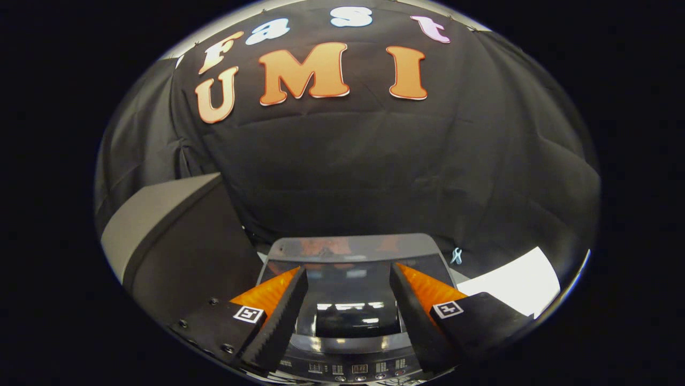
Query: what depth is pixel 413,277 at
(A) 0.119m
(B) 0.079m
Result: A
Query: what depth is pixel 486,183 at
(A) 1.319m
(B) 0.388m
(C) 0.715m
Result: C
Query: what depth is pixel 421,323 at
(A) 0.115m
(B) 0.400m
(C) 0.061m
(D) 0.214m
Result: C
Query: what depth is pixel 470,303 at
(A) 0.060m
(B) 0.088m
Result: A
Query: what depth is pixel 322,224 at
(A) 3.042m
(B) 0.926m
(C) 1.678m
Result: B
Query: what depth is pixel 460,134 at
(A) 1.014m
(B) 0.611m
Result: B
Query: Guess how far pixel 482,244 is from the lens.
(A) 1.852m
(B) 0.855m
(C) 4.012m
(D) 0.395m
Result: B
